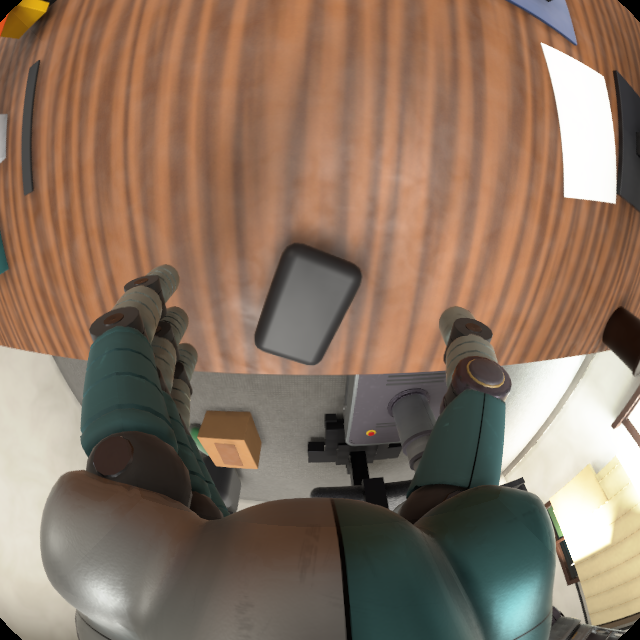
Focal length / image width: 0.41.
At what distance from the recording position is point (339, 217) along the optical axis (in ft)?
0.857

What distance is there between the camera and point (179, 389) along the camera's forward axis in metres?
0.166

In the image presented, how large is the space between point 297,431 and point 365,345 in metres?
1.455

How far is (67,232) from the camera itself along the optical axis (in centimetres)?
24.0

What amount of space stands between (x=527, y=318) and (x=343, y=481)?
2212 mm

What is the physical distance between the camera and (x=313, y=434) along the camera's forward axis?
1.626 m

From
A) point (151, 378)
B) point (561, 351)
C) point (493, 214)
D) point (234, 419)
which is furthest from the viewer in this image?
point (234, 419)

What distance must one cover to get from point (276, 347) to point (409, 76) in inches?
13.41

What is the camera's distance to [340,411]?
151.2 centimetres

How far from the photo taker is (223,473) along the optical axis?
5.291ft

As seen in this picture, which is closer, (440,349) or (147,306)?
(147,306)

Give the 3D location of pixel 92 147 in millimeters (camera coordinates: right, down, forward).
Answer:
(-286, -217, 190)

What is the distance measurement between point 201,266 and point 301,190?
143mm

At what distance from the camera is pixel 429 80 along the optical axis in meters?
0.179

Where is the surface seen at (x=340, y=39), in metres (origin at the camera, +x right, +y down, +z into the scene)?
(0.021, -0.286, 0.158)

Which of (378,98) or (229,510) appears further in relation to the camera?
(229,510)

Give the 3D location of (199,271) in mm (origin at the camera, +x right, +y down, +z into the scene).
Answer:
(-142, -57, 286)

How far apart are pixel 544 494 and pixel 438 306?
3.075 meters

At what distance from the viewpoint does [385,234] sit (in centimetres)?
27.1

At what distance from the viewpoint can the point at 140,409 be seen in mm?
60

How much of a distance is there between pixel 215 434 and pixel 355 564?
157.8 centimetres

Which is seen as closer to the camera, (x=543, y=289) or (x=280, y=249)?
(x=280, y=249)

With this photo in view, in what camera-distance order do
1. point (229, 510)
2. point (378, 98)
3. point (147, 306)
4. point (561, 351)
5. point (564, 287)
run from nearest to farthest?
1. point (147, 306)
2. point (378, 98)
3. point (564, 287)
4. point (561, 351)
5. point (229, 510)
